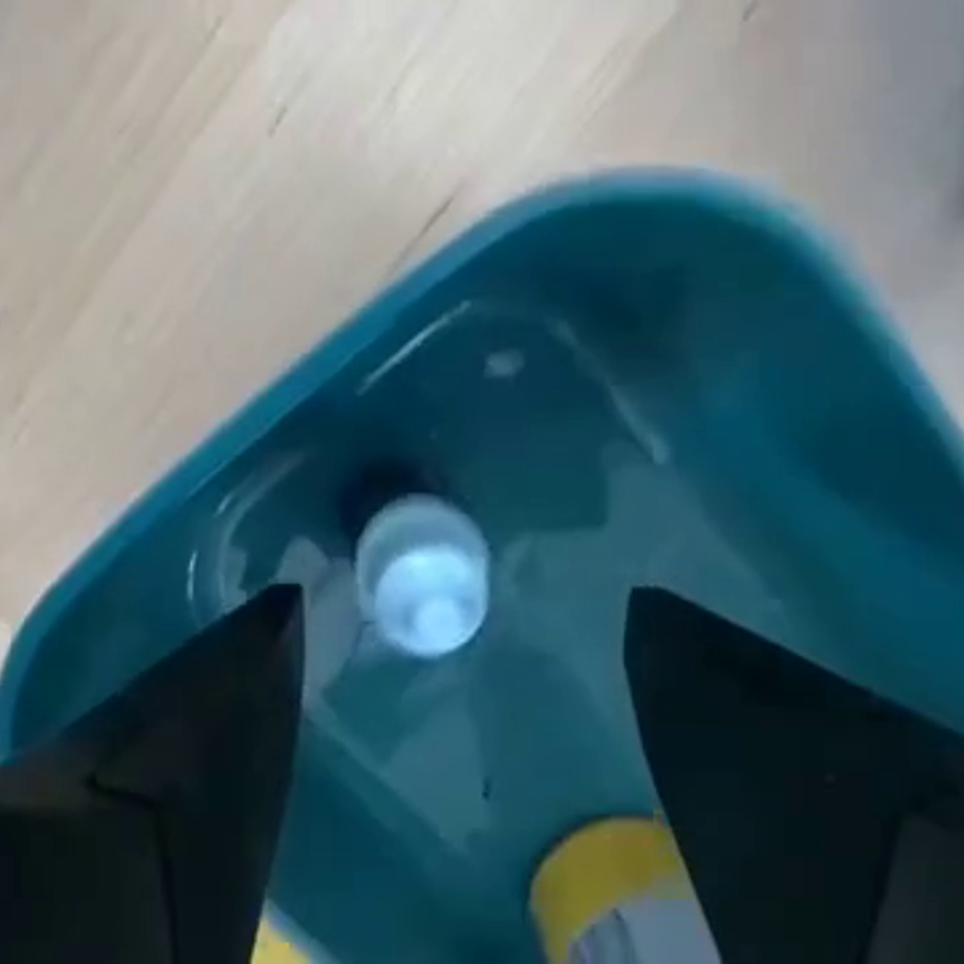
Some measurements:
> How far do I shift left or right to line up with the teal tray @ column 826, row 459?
Right 4.6 cm
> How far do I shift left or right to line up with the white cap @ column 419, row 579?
Left 0.7 cm
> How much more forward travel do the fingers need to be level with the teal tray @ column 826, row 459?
Approx. 1.2 cm
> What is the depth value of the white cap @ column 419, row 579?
Approx. 10.3 cm
